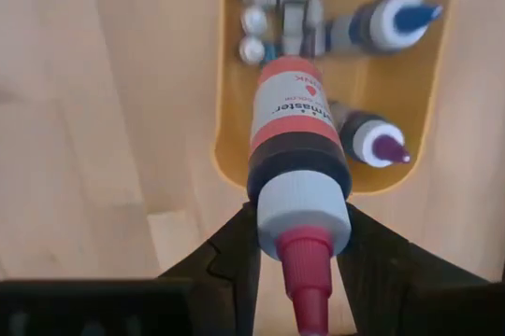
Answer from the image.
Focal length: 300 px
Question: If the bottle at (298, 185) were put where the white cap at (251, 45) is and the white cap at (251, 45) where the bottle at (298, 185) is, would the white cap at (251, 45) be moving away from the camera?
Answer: no

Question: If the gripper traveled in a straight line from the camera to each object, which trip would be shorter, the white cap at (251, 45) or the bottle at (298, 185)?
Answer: the bottle

